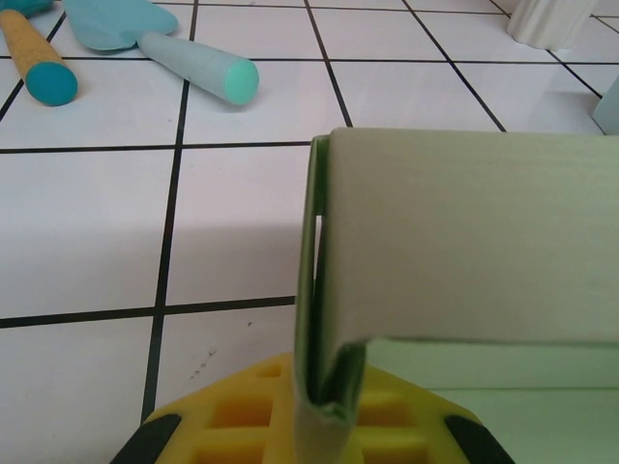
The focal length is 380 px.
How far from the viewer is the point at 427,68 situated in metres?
0.289

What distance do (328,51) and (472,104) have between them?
0.378 feet

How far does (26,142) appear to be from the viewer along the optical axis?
0.658ft

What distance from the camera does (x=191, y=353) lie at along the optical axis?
0.136 meters

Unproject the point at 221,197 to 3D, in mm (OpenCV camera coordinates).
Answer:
(-42, -18, 186)

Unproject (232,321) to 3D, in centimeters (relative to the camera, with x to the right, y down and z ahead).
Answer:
(-2.9, 3.3, 14.5)

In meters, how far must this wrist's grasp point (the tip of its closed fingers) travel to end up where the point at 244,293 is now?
0.066

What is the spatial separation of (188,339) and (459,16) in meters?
0.382

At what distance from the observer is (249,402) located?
0.070 metres

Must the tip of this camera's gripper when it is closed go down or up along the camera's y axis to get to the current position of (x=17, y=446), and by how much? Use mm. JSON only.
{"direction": "down", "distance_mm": 29}

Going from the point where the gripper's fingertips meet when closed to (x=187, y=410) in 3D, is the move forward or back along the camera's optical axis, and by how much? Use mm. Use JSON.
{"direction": "back", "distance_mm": 29}

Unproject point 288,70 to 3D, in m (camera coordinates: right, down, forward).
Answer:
(-0.013, -0.116, 0.271)

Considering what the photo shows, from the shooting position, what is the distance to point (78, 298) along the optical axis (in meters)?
0.146

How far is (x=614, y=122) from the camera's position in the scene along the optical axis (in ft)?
0.788

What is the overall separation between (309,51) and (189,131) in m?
0.130

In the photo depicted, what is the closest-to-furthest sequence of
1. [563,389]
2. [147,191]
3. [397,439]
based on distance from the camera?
[397,439] < [563,389] < [147,191]

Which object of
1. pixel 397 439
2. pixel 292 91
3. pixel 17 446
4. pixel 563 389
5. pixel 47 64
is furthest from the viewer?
pixel 292 91

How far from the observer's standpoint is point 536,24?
0.320 metres

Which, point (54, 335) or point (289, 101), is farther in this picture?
point (289, 101)

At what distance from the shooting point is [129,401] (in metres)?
0.124

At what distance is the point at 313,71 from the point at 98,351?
22.4 centimetres

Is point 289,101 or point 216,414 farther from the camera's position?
point 289,101

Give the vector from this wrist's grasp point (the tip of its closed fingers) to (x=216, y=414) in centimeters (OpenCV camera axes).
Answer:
(-1.7, -0.3, -2.8)

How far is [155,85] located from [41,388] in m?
0.190

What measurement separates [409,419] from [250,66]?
0.650ft

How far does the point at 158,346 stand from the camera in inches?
5.39

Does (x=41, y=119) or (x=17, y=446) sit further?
(x=41, y=119)
